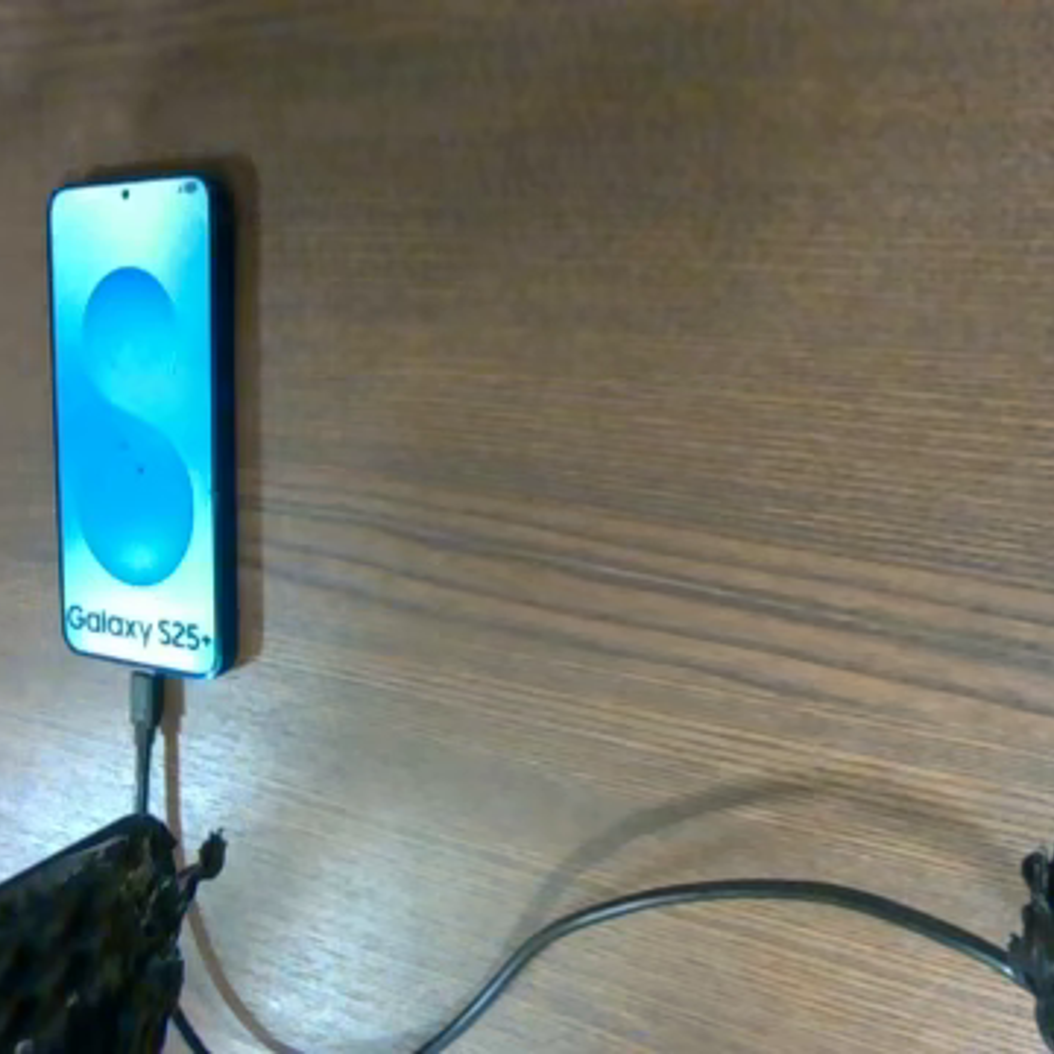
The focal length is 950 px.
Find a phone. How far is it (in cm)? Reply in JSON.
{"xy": [141, 291], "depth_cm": 30.1}
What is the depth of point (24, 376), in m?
0.338
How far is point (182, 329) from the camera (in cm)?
29.5
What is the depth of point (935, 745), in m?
0.227
